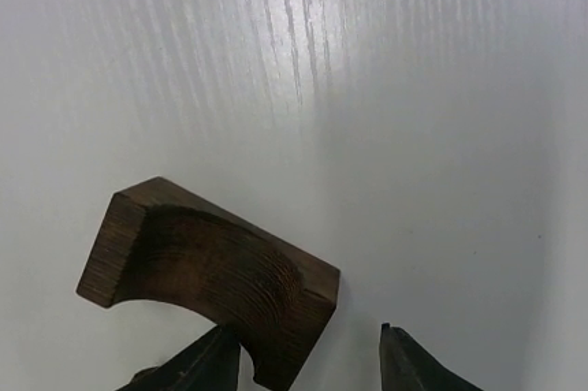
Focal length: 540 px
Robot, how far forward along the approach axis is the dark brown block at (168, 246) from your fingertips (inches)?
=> 0.6
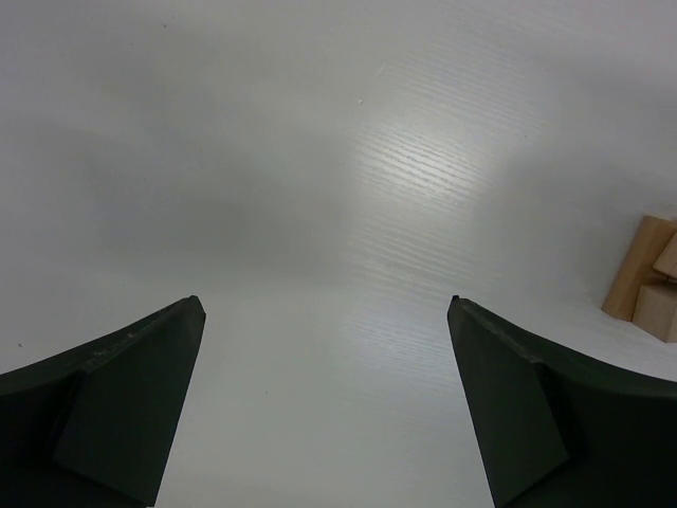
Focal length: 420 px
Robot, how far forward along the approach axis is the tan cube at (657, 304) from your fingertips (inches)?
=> 2.6
